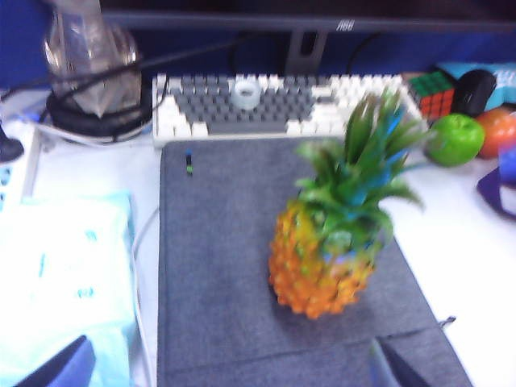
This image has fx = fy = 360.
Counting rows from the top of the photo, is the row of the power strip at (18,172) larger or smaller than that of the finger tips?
The row number is smaller for the power strip at (18,172).
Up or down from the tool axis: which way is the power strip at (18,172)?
Go down.
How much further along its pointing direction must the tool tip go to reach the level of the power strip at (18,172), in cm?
Approx. 32.3 centimetres.
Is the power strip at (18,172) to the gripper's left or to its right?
Left, no doubt.
